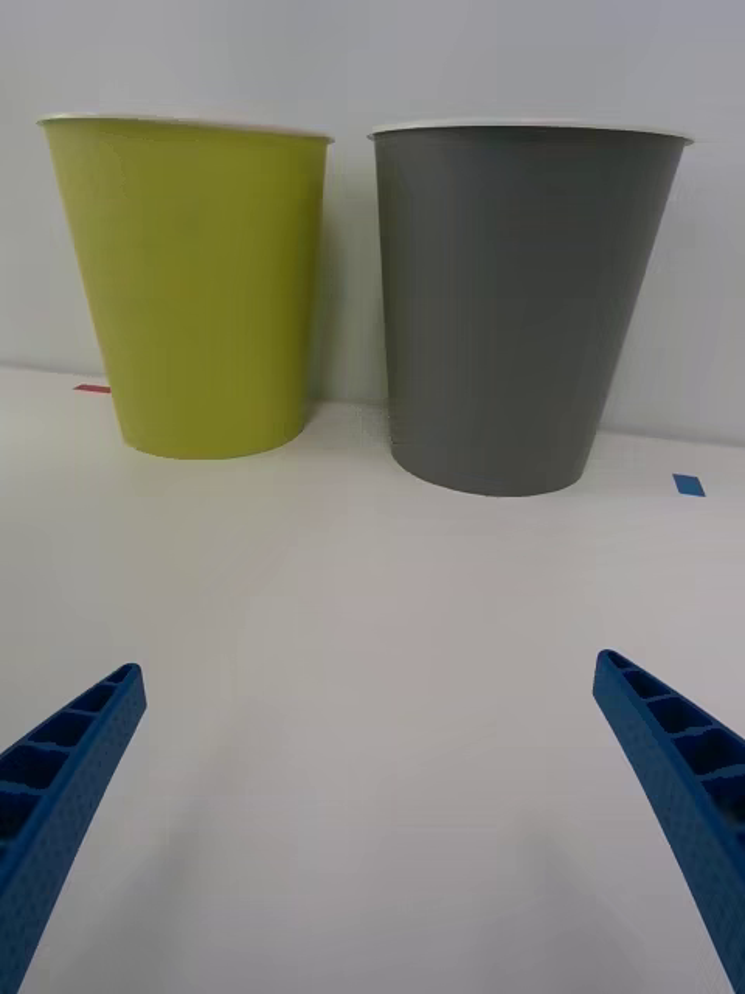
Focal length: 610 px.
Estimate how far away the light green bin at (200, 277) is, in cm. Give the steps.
Actual size ≈ 23.0 cm
Edges: (155, 452), (186, 121)
Size in pixels = √((186 - 155)² + (452 - 121)²) = 332 px
Distance from the camera = focal length × actual size / size in pixels = 610 × 23.0 / 332 = 42.3 cm
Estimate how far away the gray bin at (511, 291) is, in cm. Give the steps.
Actual size ≈ 22.9 cm
Edges: (530, 125), (530, 493)
Size in pixels = 493 - 125 = 368 px
Distance from the camera = focal length × actual size / size in pixels = 610 × 22.9 / 368 = 38.0 cm
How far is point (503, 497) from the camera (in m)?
0.44
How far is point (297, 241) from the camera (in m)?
0.43
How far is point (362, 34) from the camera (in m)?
0.47
